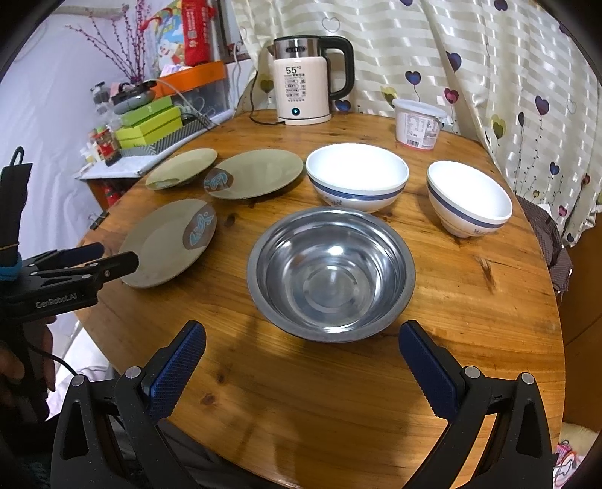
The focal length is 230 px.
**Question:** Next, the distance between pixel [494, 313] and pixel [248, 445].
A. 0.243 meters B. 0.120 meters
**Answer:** A.

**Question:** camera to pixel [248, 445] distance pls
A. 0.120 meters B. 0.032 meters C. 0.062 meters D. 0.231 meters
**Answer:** A.

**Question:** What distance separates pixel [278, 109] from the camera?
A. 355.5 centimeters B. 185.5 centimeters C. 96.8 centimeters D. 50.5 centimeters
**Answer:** D.

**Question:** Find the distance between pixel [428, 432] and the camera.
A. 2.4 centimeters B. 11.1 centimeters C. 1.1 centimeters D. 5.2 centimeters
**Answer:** B.

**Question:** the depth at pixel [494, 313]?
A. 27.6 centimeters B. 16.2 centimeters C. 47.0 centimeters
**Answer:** B.

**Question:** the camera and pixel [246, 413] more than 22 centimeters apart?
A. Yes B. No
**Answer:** B.

